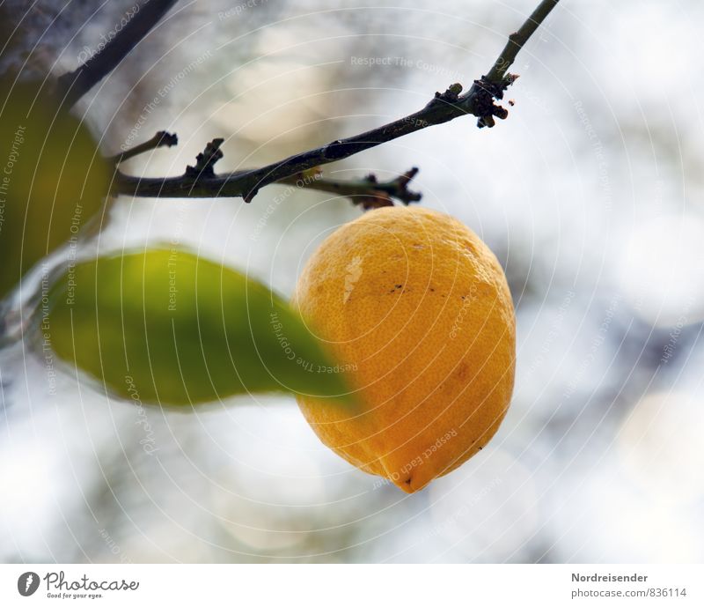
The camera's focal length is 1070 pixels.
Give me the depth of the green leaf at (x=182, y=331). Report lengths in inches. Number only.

9.7

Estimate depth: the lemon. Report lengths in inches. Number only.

12.9

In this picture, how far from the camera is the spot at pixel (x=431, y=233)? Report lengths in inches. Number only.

13.7

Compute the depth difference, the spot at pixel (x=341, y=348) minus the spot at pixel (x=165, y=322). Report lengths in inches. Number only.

3.4

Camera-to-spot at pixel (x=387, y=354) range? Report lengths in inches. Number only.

13.0

